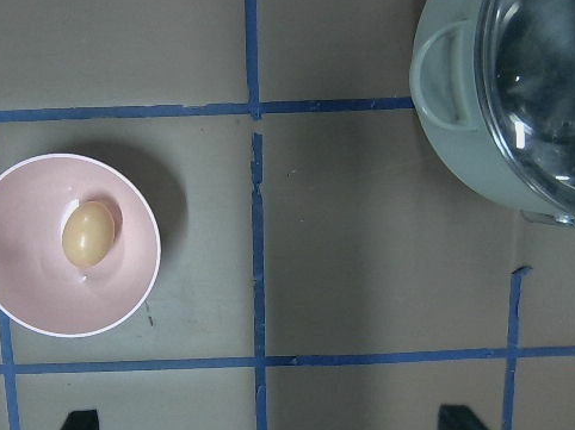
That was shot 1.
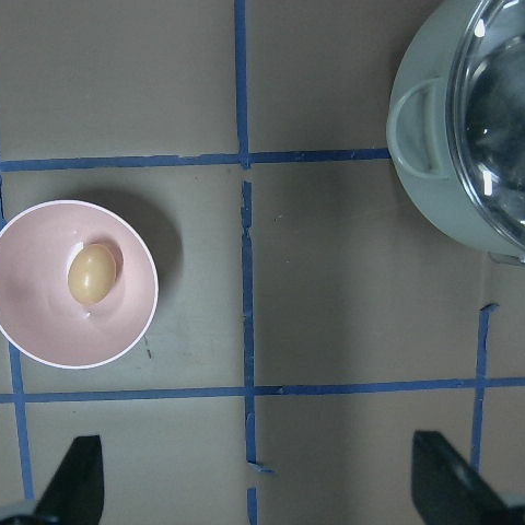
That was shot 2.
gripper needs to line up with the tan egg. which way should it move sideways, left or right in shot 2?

Left.

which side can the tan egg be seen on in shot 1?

Left.

